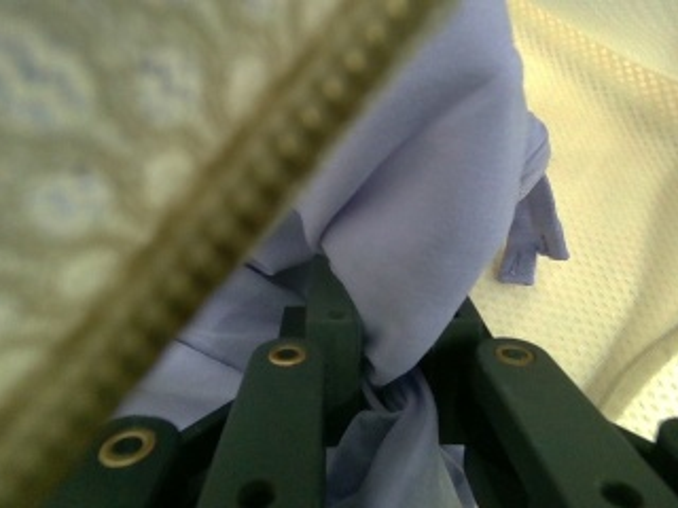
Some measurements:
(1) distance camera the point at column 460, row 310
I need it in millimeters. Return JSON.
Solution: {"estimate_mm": 85}
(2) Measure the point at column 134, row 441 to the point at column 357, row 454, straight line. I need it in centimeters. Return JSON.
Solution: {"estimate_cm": 3.8}
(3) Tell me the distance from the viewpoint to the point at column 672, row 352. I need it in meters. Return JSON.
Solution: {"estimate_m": 0.149}
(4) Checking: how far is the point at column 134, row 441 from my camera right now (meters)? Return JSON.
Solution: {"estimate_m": 0.060}
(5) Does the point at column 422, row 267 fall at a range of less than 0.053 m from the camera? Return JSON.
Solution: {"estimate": false}
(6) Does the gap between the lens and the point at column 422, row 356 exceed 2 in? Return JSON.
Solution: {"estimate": true}
